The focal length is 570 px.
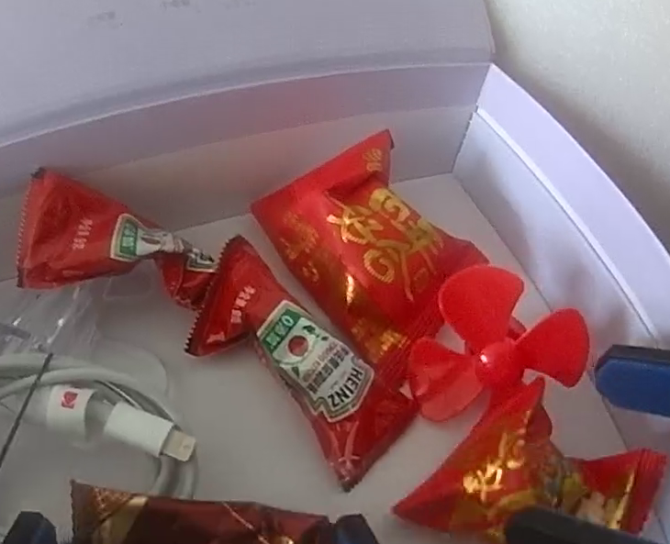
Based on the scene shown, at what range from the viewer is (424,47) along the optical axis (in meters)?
0.179

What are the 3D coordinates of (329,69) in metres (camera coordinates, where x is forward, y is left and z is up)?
(0.167, -0.001, 0.062)

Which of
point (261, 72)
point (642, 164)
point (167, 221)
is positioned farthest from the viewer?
point (642, 164)

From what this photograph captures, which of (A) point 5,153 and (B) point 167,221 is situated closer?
(A) point 5,153

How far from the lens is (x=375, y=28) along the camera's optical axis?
17.1cm

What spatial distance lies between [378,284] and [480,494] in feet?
0.215

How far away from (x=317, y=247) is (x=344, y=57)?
0.061 meters

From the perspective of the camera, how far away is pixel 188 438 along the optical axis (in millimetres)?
120

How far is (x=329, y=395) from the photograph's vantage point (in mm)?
148

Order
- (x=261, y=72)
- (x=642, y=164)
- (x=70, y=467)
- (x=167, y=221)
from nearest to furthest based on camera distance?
(x=70, y=467), (x=261, y=72), (x=167, y=221), (x=642, y=164)

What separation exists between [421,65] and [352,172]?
0.157 ft

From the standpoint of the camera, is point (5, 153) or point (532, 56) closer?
point (5, 153)

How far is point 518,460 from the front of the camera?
12.2 cm

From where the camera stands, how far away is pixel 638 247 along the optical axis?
15.6cm

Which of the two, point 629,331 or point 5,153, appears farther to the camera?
point 629,331

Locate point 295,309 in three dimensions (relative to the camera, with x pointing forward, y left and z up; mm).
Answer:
(153, 11, -10)

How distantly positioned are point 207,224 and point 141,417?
0.289 feet

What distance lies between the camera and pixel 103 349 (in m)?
0.152

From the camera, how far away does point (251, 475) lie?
141 millimetres

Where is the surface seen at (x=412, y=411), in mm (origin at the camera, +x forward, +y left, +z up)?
(159, -23, -39)

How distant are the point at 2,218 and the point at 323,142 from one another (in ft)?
0.348

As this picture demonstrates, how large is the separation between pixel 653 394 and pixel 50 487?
16.2cm

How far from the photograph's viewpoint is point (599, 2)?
0.175 metres
